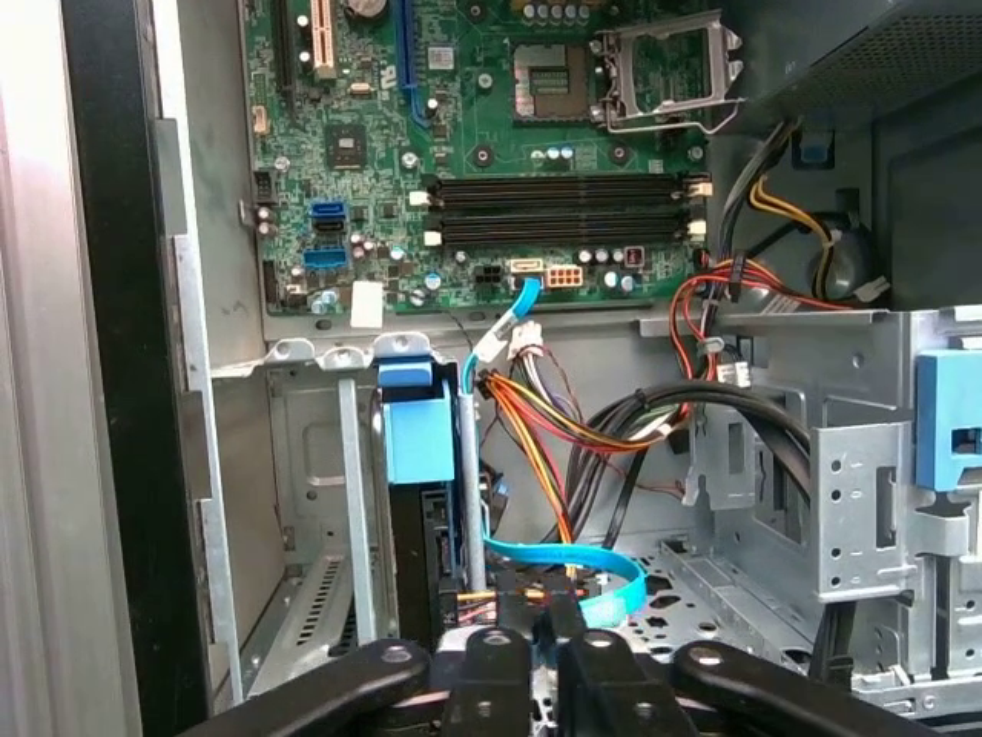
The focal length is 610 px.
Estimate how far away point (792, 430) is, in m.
0.248
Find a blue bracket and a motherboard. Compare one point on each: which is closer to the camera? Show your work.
Blue bracket: at (949, 375), depth ≈ 19.4 cm
Motherboard: at (438, 165), depth ≈ 32.4 cm
Compare the depths: 19.4 < 32.4
Answer: blue bracket
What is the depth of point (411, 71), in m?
0.312
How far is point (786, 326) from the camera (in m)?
0.273
